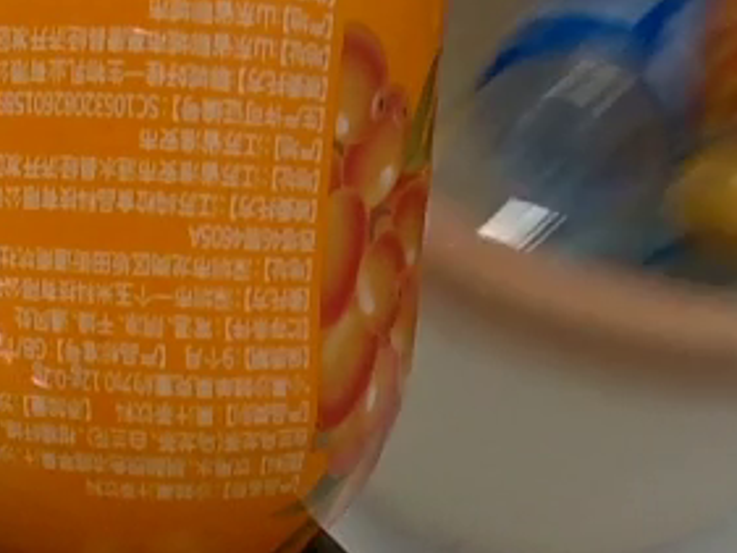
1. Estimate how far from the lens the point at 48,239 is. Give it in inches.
3.5 in
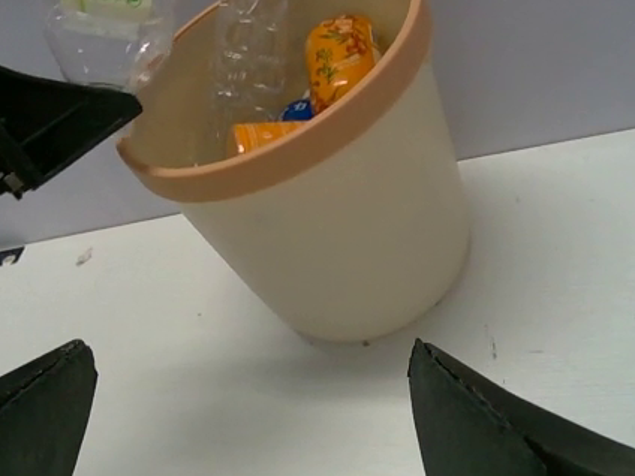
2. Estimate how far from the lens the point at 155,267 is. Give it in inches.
28.8 in
